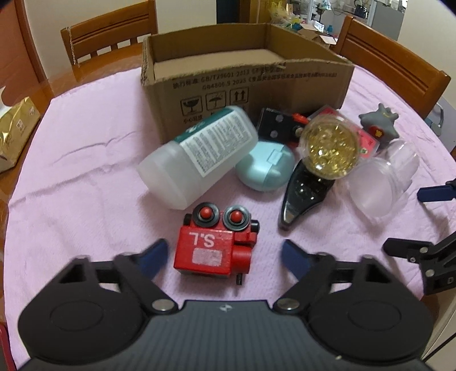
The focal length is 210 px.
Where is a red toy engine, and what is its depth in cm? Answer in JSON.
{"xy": [215, 248], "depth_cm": 13.0}
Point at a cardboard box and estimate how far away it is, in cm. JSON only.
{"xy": [245, 85], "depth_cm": 18.7}
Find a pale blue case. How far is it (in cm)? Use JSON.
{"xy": [265, 165], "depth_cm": 17.5}
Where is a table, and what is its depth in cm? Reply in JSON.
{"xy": [85, 171], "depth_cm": 19.7}
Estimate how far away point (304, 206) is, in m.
0.165
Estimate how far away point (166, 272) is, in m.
0.145
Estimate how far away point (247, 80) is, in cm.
18.2
